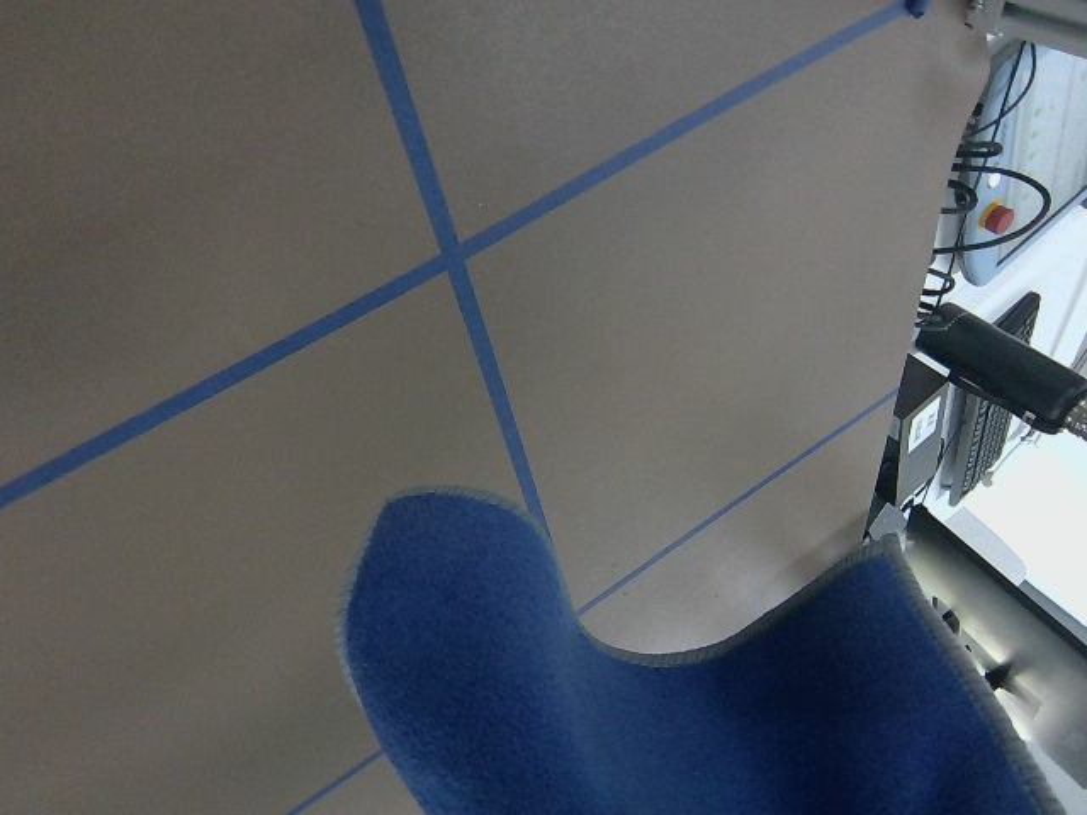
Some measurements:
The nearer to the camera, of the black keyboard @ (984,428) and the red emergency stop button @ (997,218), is the red emergency stop button.
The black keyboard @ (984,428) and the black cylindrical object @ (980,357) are 15.3 inches apart.
